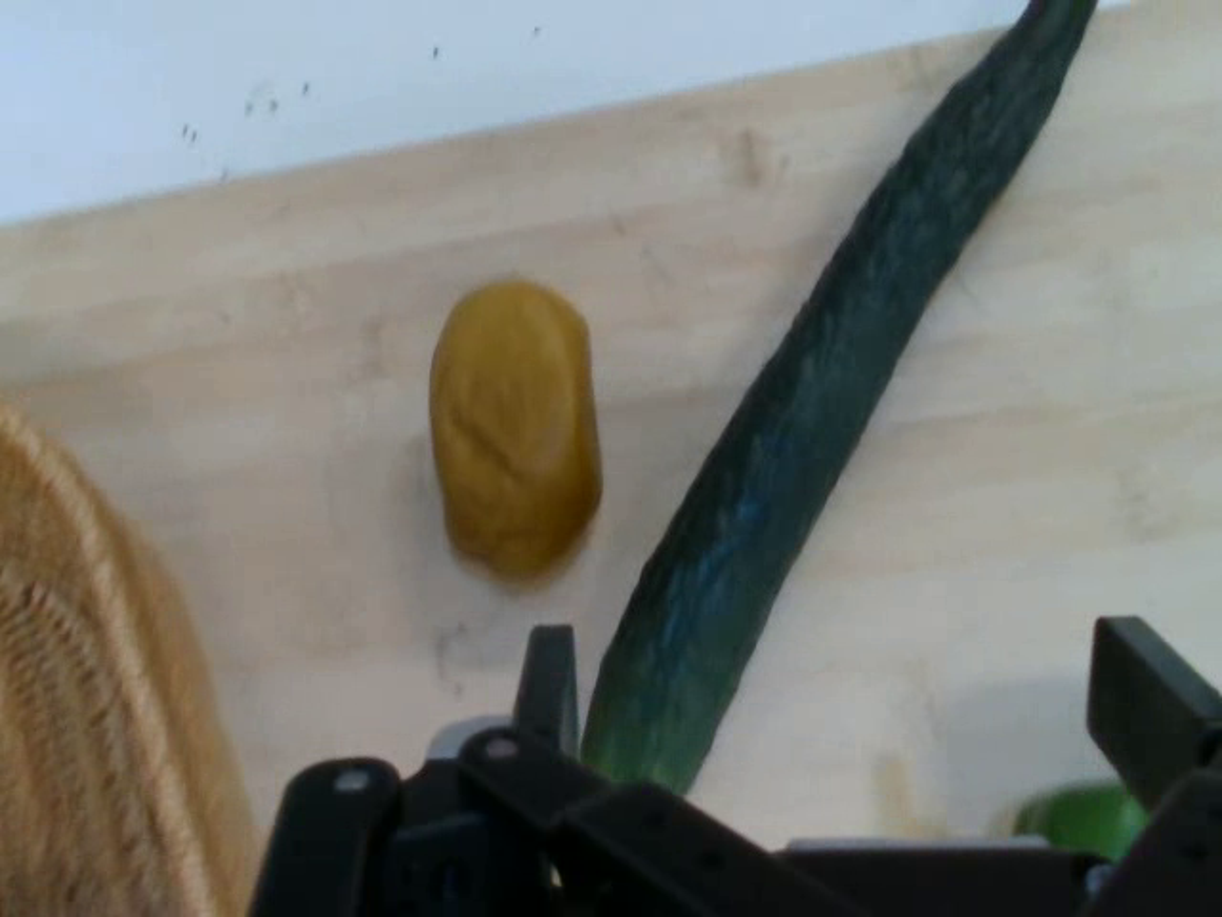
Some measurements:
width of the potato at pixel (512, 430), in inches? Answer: 1.9 in
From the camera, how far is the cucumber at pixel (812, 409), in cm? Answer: 33.9 cm
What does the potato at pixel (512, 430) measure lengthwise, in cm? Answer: 9.2 cm
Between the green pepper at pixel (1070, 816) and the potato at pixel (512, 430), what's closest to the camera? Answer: the green pepper
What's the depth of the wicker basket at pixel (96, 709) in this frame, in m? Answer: 0.382 m
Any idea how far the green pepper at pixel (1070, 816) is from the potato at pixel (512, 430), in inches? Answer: 7.0 in
